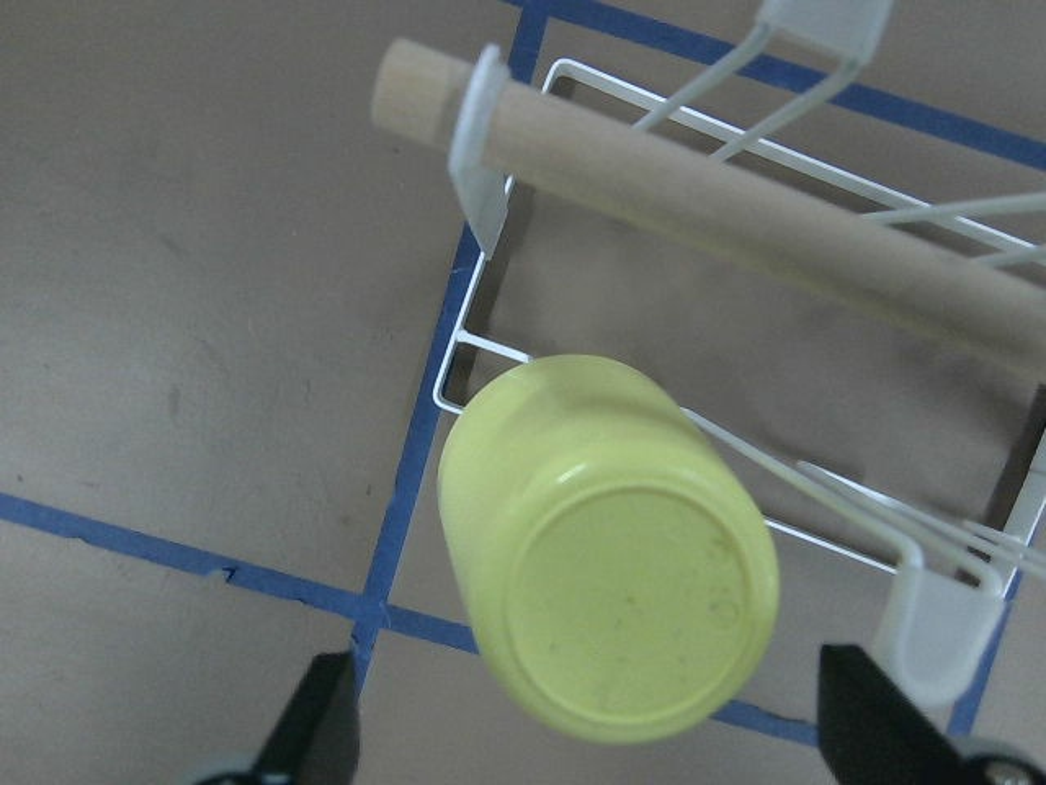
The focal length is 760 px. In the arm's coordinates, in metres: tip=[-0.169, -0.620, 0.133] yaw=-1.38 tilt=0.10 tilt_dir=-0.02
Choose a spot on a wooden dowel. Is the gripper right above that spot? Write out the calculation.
Wooden dowel: pixel (736, 182)
Spot straight below the gripper: (582, 666)
Error right in the picture ≈ 0.020 m
Error up in the picture ≈ 0.089 m
Picture right, in the arm's axes = (cos(yaw), sin(yaw)) = (cos(-1.38), sin(-1.38)) = (0.190, -0.982)
Picture up, in the arm's axes = (-sin(yaw), cos(yaw)) = (0.982, 0.190)
Move = error right × picture right + error up × picture up = 0.020 × (0.190, -0.982) + 0.089 × (0.982, 0.190) = (0.091, -0.003) m
Goal = tip + move = (-0.169, -0.620) + (0.091, -0.003) = (-0.078, -0.623) m
Length of the move = √(0.091² + (-0.003)²) = 0.091 m
Lined up (within 0.02 m)? 0.091 ≥ 0.02, so no
